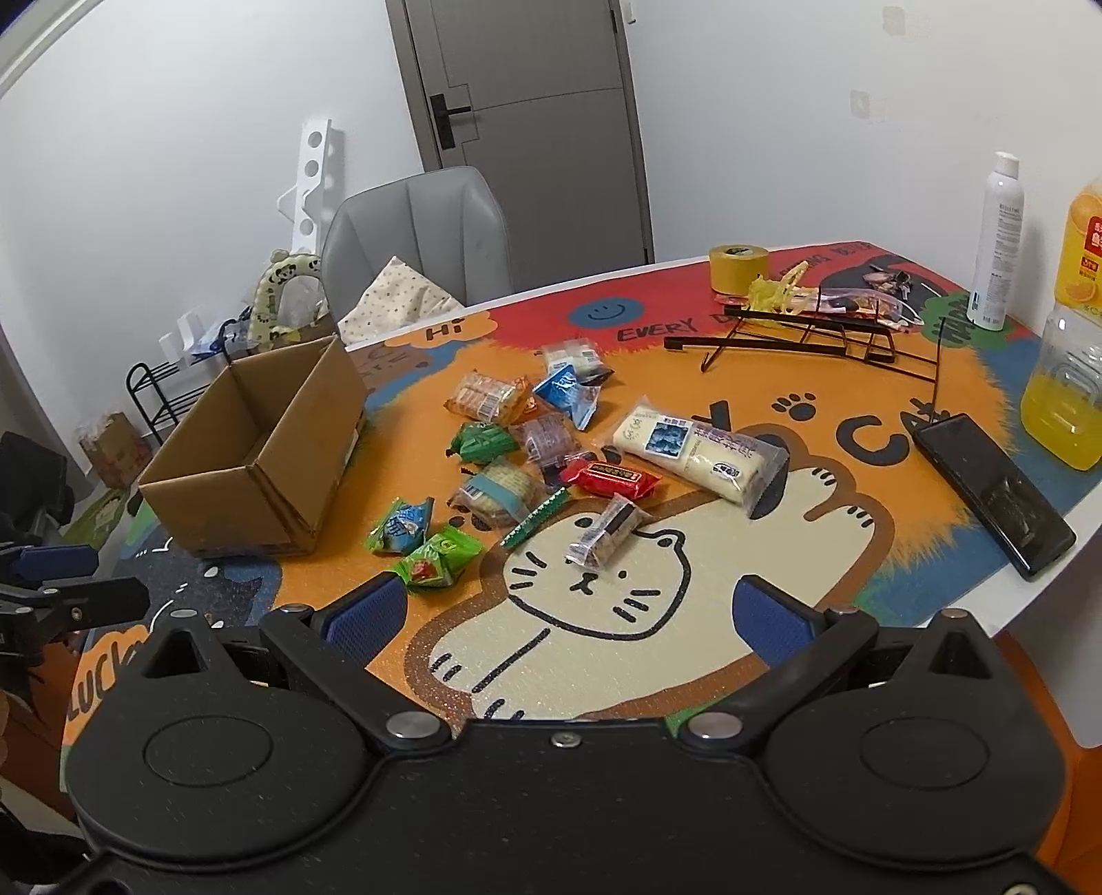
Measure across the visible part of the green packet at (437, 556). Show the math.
True size ≈ 3.2 cm
Opposite edges: (425, 541), (455, 579)
Apparent size = √((455 - 425)² + (579 - 541)²) = 48 px
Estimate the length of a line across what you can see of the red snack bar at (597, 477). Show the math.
True size ≈ 7.0 cm
Opposite edges: (563, 470), (652, 490)
Apparent size = √((652 - 563)² + (490 - 470)²) = 91 px
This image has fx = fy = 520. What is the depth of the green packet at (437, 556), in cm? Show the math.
Depth = focal length × true size / apparent size = 520 × 3.2 / 48 = 34.7 cm
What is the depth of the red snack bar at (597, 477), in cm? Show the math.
Depth = focal length × true size / apparent size = 520 × 7.0 / 91 = 40.0 cm
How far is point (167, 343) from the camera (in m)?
1.609
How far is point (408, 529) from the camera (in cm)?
35.3
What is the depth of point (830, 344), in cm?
49.7
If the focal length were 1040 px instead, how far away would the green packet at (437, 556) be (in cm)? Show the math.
Depth = focal length × true size / apparent size = 1040 × 3.2 / 48 = 69.3 cm
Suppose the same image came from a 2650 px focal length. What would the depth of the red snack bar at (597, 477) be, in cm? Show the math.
Depth = focal length × true size / apparent size = 2650 × 7.0 / 91 = 203.8 cm
